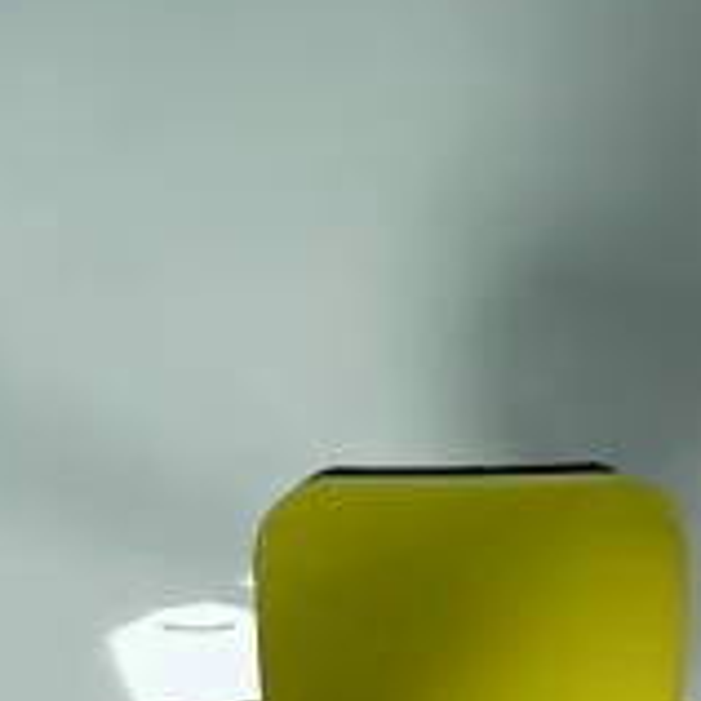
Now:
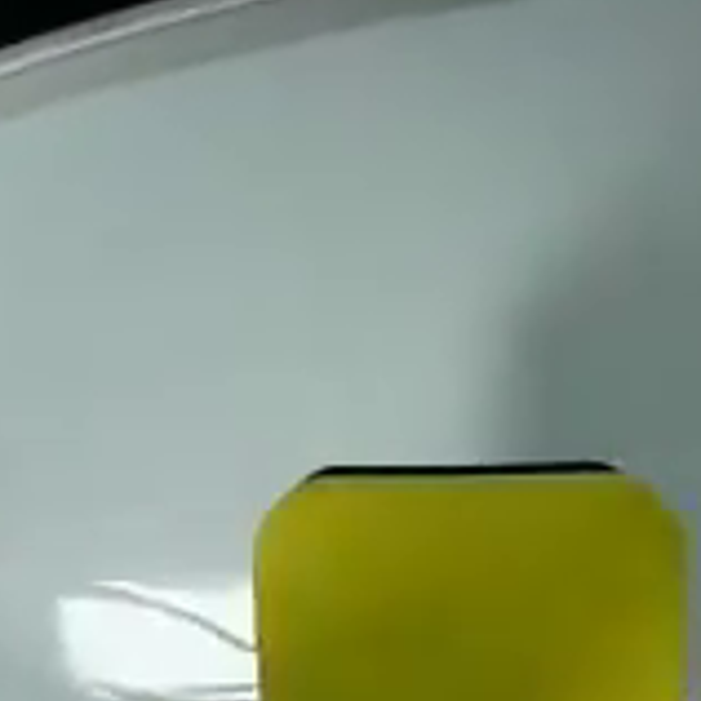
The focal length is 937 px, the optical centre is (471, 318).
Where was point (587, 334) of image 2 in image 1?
out of view
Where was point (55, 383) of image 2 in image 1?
out of view
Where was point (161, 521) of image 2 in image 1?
out of view
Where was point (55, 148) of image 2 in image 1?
out of view
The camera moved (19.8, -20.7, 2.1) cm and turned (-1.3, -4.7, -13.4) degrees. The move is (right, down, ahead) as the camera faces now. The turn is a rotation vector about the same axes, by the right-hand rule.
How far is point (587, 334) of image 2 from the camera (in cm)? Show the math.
In image 1: out of view, so can't triangulate
Estimated depth: about 17.5 cm
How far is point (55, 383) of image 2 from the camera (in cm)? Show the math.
In image 1: out of view, so can't triangulate
Estimated depth: about 18.4 cm
